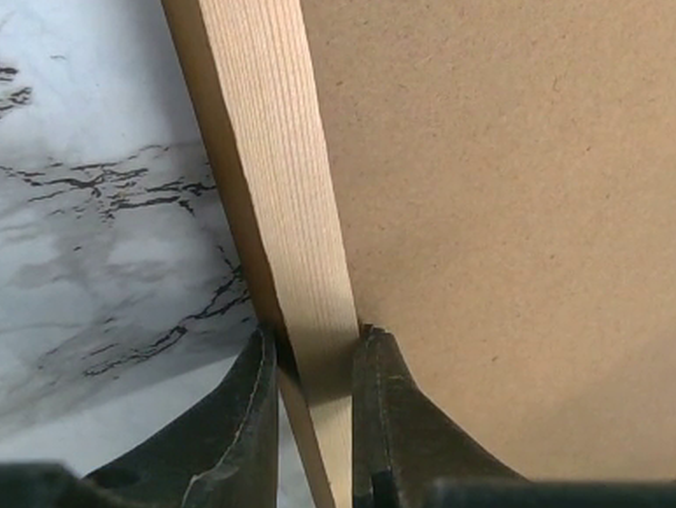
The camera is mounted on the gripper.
Q: Is the point at (480, 307) less than 30 cm out from the lens? Answer yes or no.
A: yes
Q: What distance separates the point at (328, 200) from the camera? Report lengths in centimetres.
A: The depth of the point at (328, 200) is 12.4 cm.
Q: Find the depth of the point at (342, 272). Report lengths in centimetres.
A: The point at (342, 272) sits 13.4 cm from the camera.
Q: How far is the point at (545, 265) beyond the point at (484, 4) as seen from the camera? Report lengths in centimetres.
A: From the camera, the point at (545, 265) is more distant than the point at (484, 4) by 4.5 cm.
Q: Estimate depth: the plain brown backing board at (619, 134). Report lengths in centimetres.
A: The distance between the camera and the plain brown backing board at (619, 134) comes out to 16.6 cm.
Q: Measured from the camera, is the point at (396, 473) farther than the point at (144, 268)? Answer yes or no.
A: no
